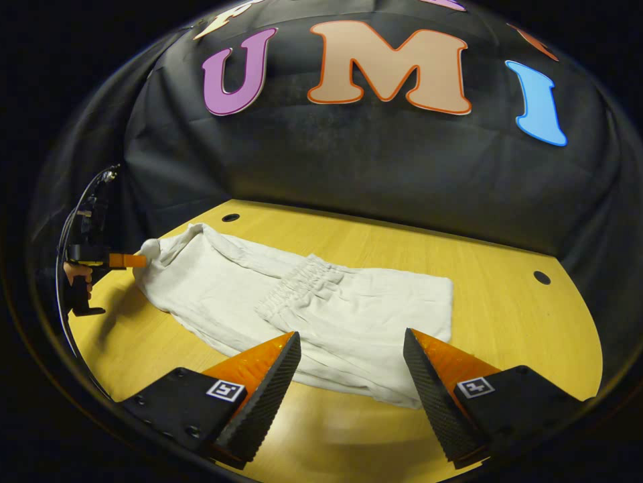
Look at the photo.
1. Is the spot at pixel 447,203 nearer than 90 cm to the camera or not?
yep
2. Is the spot at pixel 523,202 or is the spot at pixel 473,366 the farther one from the camera?
the spot at pixel 523,202
3. Depth check: which is nearer the camera, the spot at pixel 342,380 or the spot at pixel 331,286?
the spot at pixel 342,380
4. How much farther than the spot at pixel 321,268 is the spot at pixel 303,137 from the camera?
16.4 cm
5. Taking depth into account, what's the distance between the spot at pixel 447,203 and the spot at pixel 523,202?
21.3 cm
